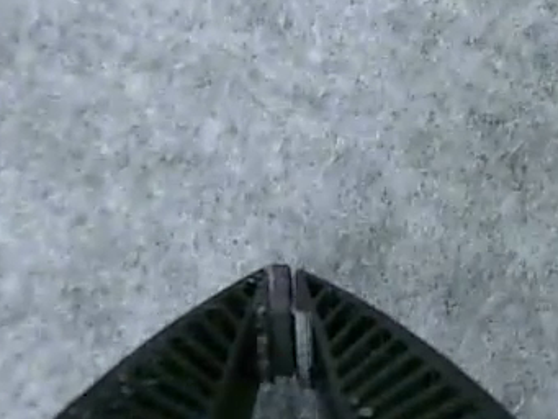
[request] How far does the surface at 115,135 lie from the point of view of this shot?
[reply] 141 mm
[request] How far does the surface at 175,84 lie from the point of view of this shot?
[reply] 144 mm
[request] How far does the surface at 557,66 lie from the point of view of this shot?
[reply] 162 mm
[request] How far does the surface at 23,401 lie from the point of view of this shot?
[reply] 133 mm
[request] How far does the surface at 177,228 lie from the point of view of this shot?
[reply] 141 mm
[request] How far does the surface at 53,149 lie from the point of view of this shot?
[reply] 138 mm
